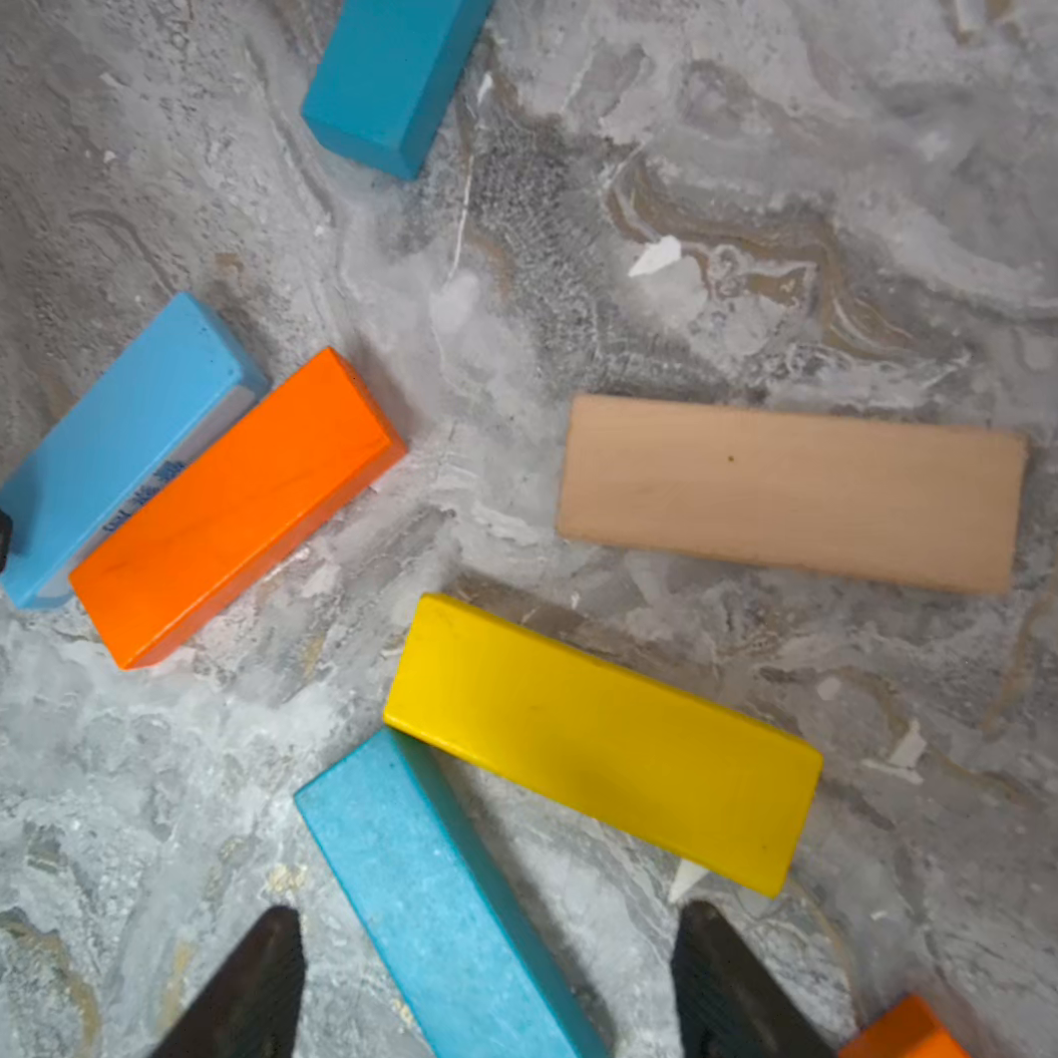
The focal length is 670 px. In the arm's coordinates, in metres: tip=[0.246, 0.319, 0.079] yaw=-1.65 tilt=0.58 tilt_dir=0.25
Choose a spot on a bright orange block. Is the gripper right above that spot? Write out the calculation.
Bright orange block: pixel (316, 441)
Where the gripper would land: (559, 814)
Gap right in the picture ~ -0.057 m
Gap up in the picture ~ 0.083 m
Picture right, in the arm's axes = (cos(yaw), sin(yaw)) = (cos(-1.65), sin(-1.65)) = (-0.079, -0.997)
Picture up, in the arm's axes = (-sin(yaw), cos(yaw)) = (0.997, -0.079)
Move = gap right * picture right + gap up * picture up = -0.057 * (-0.079, -0.997) + 0.083 * (0.997, -0.079) = (0.087, 0.050) m
Target = tip + move = (0.246, 0.319) + (0.087, 0.050) = (0.333, 0.369) m
Length of the move = sqrt(0.087**2 + 0.050**2) = 0.100 m
Lined up (within 0.02 m)? 0.100 >= 0.02, so no
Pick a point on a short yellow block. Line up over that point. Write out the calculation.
Short yellow block: pixel (624, 747)
Where the gripper would land: (559, 814)
Gap right in the picture ~ 0.016 m
Gap up in the picture ~ 0.017 m
Picture right, in the arm's axes = (cos(yaw), sin(yaw)) = (cos(-1.65), sin(-1.65)) = (-0.079, -0.997)
Picture up, in the arm's axes = (-sin(yaw), cos(yaw)) = (0.997, -0.079)
Move = gap right * picture right + gap up * picture up = 0.016 * (-0.079, -0.997) + 0.017 * (0.997, -0.079) = (0.016, -0.017) m
Target = tip + move = (0.246, 0.319) + (0.016, -0.017) = (0.262, 0.302) m
Length of the move = sqrt(0.016**2 + (-0.017)**2) = 0.023 m
Lined up already (within 0.02 m)? 0.023 >= 0.02, so no
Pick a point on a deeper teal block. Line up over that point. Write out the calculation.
Deeper teal block: pixel (516, 1043)
Where the gripper would land: (559, 814)
Gap right in the picture ~ -0.008 m
Gap up in the picture ~ -0.042 m
Picture right, in the arm's axes = (cos(yaw), sin(yaw)) = (cos(-1.65), sin(-1.65)) = (-0.079, -0.997)
Picture up, in the arm's axes = (-sin(yaw), cos(yaw)) = (0.997, -0.079)
Move = gap right * picture right + gap up * picture up = -0.008 * (-0.079, -0.997) + (-0.042) * (0.997, -0.079) = (-0.041, 0.011) m
Target = tip + move = (0.246, 0.319) + (-0.041, 0.011) = (0.205, 0.330) m
Length of the move = sqrt((-0.041)**2 + 0.011**2) = 0.042 m
Lined up already (within 0.02 m)? 0.042 >= 0.02, so no
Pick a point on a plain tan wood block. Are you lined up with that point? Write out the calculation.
Plain tan wood block: pixel (810, 491)
Where the gripper would land: (559, 814)
Gap right in the picture ~ 0.055 m
Gap up in the picture ~ 0.069 m
Picture right, in the arm's axes = (cos(yaw), sin(yaw)) = (cos(-1.65), sin(-1.65)) = (-0.079, -0.997)
Picture up, in the arm's axes = (-sin(yaw), cos(yaw)) = (0.997, -0.079)
Move = gap right * picture right + gap up * picture up = 0.055 * (-0.079, -0.997) + 0.069 * (0.997, -0.079) = (0.064, -0.060) m
Target = tip + move = (0.246, 0.319) + (0.064, -0.060) = (0.310, 0.259) m
Length of the move = sqrt(0.064**2 + (-0.060)**2) = 0.088 m
Lined up (within 0.02 m)? 0.088 >= 0.02, so no
